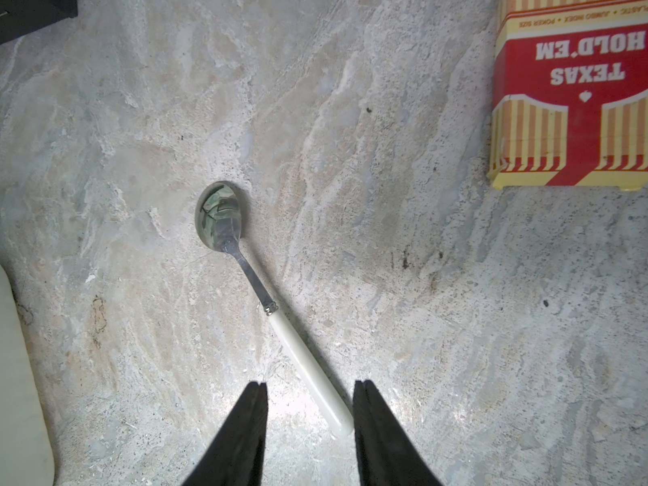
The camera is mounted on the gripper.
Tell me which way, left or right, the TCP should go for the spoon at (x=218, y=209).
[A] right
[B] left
[B]
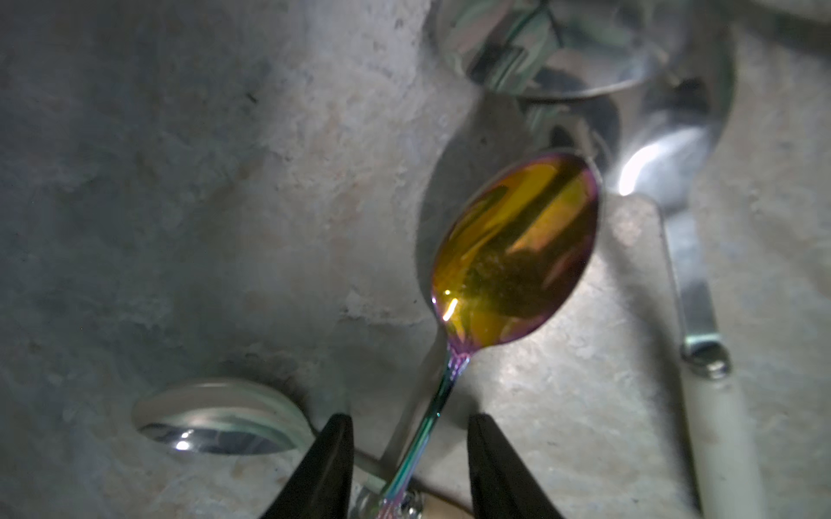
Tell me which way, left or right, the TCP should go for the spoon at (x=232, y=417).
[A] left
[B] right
[A]
